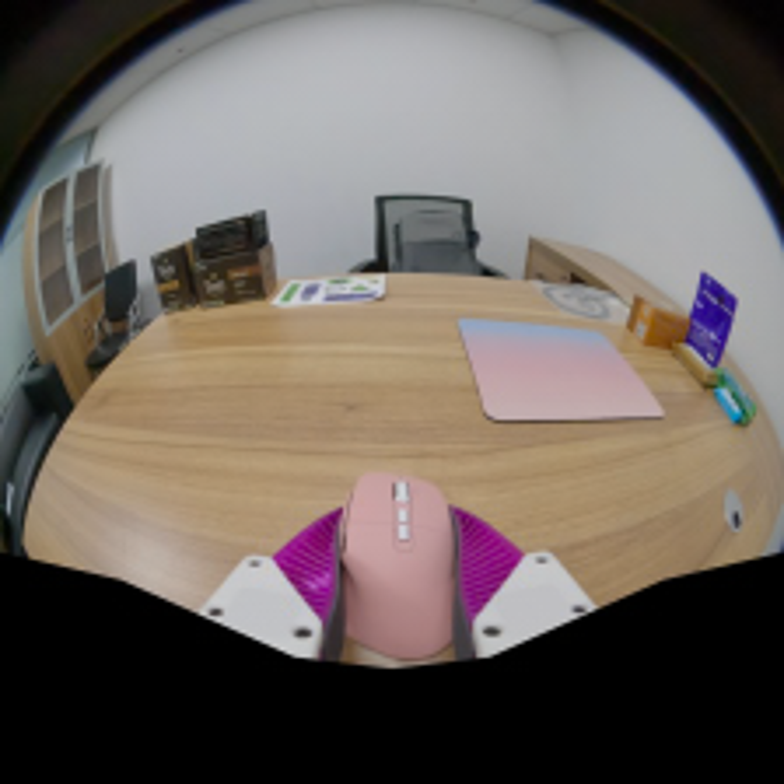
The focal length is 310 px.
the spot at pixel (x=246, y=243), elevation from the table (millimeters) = 115
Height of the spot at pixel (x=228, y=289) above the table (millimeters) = 34
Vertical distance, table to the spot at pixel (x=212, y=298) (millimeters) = 21
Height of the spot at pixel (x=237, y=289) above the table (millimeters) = 31
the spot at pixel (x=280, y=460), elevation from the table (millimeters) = 0
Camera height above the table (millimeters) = 195
